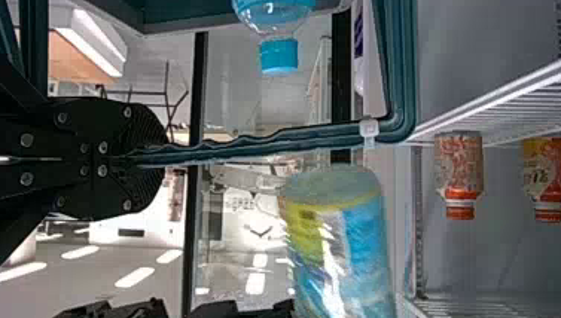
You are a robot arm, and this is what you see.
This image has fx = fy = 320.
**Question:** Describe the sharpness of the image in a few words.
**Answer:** Slightly blurry and low-resolution.

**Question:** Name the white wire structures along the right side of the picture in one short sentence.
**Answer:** They are wire shelves.

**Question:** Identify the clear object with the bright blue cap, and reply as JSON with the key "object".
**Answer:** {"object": "bottle"}

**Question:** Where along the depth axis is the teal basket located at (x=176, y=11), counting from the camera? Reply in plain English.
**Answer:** 14.7 inches from the camera.

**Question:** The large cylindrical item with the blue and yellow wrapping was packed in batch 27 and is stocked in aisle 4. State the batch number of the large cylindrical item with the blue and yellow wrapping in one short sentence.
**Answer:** The large cylindrical item is from batch 27.

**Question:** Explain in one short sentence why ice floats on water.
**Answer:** Ice floats because it is less dense than liquid water.

